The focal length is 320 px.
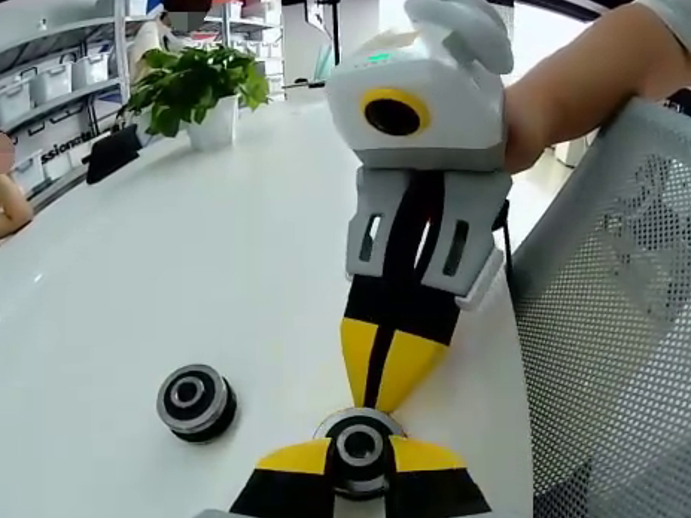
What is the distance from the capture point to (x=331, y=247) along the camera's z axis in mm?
277

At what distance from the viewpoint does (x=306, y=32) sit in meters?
4.001

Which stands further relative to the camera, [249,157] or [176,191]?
[249,157]

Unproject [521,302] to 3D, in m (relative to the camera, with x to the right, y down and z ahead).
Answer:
(0.137, 0.032, 0.217)

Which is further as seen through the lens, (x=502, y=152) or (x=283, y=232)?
(x=283, y=232)

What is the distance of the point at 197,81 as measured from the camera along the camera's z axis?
1.914 feet

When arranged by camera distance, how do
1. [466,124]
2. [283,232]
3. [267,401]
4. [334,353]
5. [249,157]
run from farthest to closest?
1. [249,157]
2. [283,232]
3. [334,353]
4. [267,401]
5. [466,124]

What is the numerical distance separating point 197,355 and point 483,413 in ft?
0.575

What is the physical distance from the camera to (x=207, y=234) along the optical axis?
319 mm

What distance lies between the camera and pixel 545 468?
11.6 cm

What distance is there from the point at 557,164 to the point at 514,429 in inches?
152.84

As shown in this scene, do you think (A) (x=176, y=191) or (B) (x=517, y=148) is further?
(A) (x=176, y=191)

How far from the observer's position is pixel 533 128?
161 mm

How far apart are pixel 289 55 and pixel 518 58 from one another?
362.9cm

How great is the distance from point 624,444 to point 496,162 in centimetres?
16.2

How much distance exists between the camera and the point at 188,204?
40.4cm

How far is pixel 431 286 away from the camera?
0.133 metres

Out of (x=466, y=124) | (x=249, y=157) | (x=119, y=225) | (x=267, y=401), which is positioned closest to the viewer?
(x=466, y=124)

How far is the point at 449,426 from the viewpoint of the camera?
0.444ft

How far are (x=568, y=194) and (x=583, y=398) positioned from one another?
0.515 feet

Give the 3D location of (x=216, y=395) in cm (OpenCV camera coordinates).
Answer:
(-6.6, 6.5, 13.8)

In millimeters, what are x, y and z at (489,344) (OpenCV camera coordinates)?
(90, 52, 178)

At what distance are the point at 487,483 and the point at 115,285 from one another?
1.130ft
